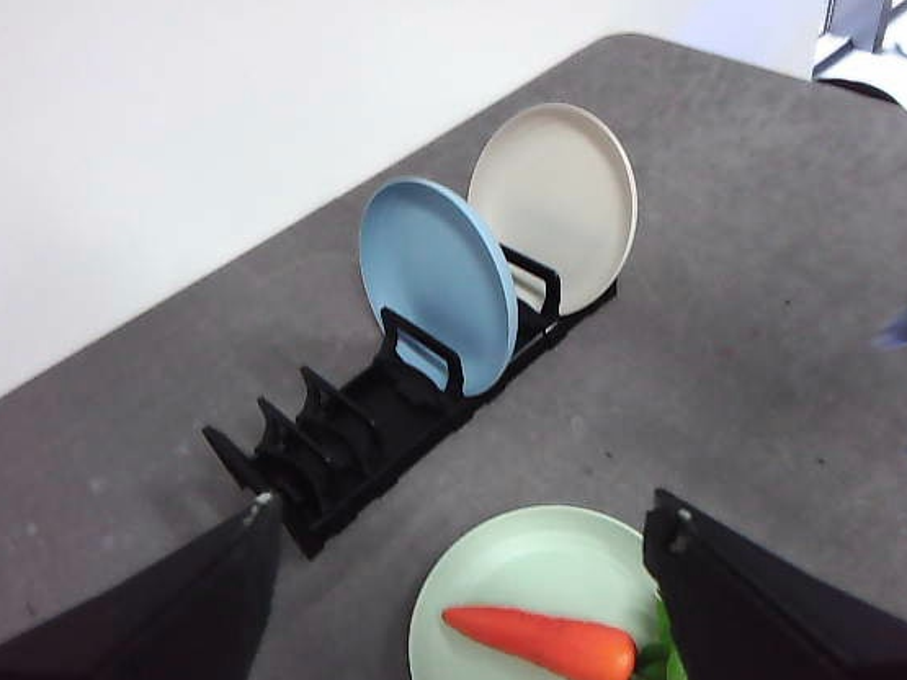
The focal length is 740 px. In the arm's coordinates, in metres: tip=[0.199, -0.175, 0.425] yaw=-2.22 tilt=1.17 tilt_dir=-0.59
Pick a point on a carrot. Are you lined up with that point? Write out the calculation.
Carrot: pixel (543, 644)
Going straight down, the gripper lands: below the picture
Gap right in the picture ≈ -0.004 m
Gap up in the picture ≈ 0.156 m
Picture right, in the arm's axes = (cos(yaw), sin(yaw)) = (cos(-2.22), sin(-2.22)) = (-0.605, -0.797)
Picture up, in the arm's axes = (-sin(yaw), cos(yaw)) = (0.797, -0.605)
Move = gap right × picture right + gap up × picture up = -0.004 × (-0.605, -0.797) + 0.156 × (0.797, -0.605) = (0.127, -0.091) m
Goal = tip + move = (0.199, -0.175) + (0.127, -0.091) = (0.326, -0.266) m
Distance to move = √(0.127² + (-0.091)²) = 0.156 m
Lined up (within 0.02 m)? 0.156 ≥ 0.02, so no
